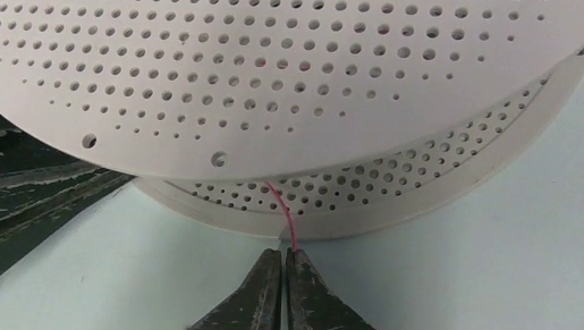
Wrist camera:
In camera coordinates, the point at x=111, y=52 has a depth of 10.8cm.
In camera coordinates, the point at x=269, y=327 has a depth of 8.7cm.
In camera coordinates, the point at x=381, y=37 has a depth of 9.5cm.
